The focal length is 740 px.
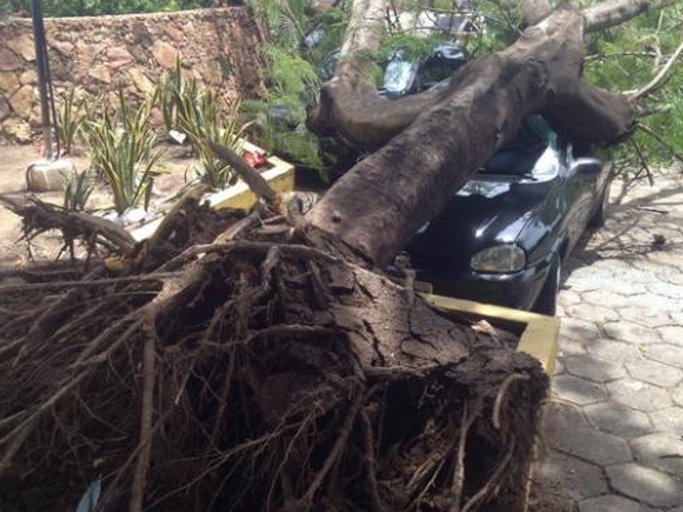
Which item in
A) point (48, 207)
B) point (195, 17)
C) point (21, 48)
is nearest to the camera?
point (48, 207)

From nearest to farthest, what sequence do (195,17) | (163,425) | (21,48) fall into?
1. (163,425)
2. (21,48)
3. (195,17)

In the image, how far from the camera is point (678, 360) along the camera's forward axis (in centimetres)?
471

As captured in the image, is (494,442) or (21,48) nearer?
(494,442)

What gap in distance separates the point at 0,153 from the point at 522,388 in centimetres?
683

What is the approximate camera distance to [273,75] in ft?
22.2

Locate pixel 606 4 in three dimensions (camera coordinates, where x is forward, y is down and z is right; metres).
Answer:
(5.91, -2.01, 2.12)

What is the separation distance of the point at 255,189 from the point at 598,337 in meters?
3.02

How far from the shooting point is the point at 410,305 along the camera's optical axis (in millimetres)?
2799

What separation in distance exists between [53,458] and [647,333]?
402cm

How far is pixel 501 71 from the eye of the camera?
14.6 feet

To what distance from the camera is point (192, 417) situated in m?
2.39

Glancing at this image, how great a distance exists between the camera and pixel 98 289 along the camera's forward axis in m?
2.83

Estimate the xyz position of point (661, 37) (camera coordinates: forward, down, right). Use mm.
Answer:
(6265, -1856, 2725)

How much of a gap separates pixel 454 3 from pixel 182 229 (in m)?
4.19

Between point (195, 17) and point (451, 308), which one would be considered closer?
point (451, 308)

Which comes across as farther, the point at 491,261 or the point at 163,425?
the point at 491,261

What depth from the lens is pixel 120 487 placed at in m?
2.20

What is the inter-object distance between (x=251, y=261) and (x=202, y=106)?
482 centimetres

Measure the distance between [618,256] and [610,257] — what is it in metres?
0.09

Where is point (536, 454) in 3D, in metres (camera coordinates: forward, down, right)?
(2.81, 0.75, 0.74)

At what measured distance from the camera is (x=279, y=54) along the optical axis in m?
6.72

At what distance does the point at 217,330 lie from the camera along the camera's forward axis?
250 cm
